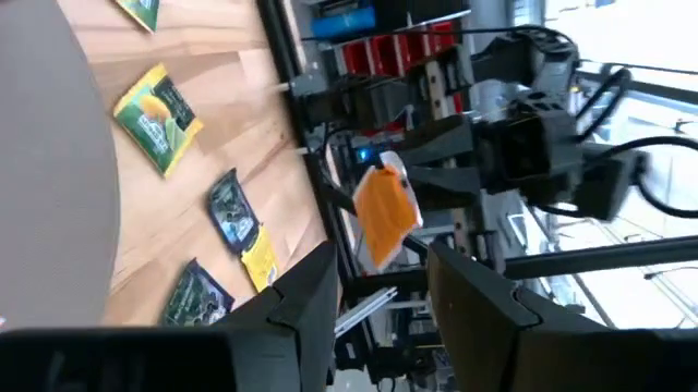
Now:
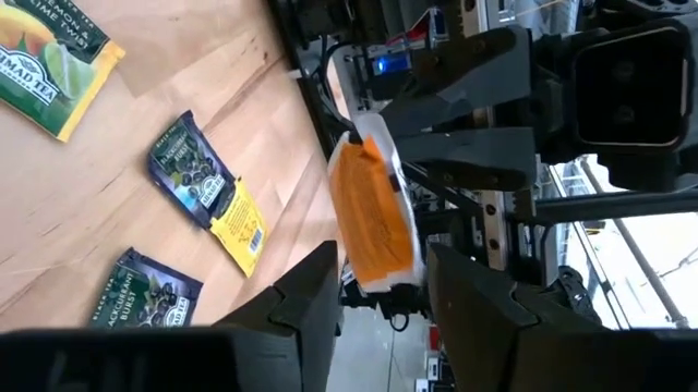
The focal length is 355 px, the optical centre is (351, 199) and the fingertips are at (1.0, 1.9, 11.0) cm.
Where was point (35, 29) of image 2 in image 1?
[162, 109]
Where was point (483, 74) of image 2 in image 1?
[446, 138]
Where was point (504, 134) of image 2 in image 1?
[461, 171]
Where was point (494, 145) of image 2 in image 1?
[456, 177]
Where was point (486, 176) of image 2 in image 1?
[453, 198]
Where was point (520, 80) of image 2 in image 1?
[467, 141]
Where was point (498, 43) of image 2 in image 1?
[453, 122]
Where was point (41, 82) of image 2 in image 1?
[162, 140]
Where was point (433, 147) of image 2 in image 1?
[422, 175]
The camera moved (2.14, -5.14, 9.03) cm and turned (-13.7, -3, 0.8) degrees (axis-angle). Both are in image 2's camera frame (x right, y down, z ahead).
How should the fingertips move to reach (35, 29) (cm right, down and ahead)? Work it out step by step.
Match in image 1: (162, 109)
Lens distortion: small
Without the rotation = (162, 109) rotated by (13.7, 3, -0.8) degrees = (167, 18)
Shift in x = 167 − 35 = 132 px
Pixels from centre = 167 − 351 = -184 px
Depth = (focal length × move right − pixels from centre × move ahead) ÷ shift = (355 × 2.14 − (-184) × 9.03) ÷ 132 = (759.7 − (-1661.52)) ÷ 132 = 2421.22 ÷ 132 = 18.3 cm
Right of the camera ≈ -16.5 cm
Down from the camera ≈ -8.9 cm
Offset = (right, down, depth) − fingertips = (-16.5, -8.9, 18.3) − (1.0, 1.9, 11.0) = (-17.5, -10.8, 7.3) cm
Between the fingers? no
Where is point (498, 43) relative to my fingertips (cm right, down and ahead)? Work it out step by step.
Match in image 1: (453, 122)
Lens distortion: small, but the parallax is too slight for a reliable depth
Estimated depth ≈ 14.5 cm
Right of the camera ≈ 6.1 cm
Down from the camera ≈ -6.5 cm
Offset = (right, down, depth) − fingertips = (6.1, -6.5, 14.5) − (1.0, 1.9, 11.0) = (5.1, -8.4, 3.5) cm
Between the fingers? no
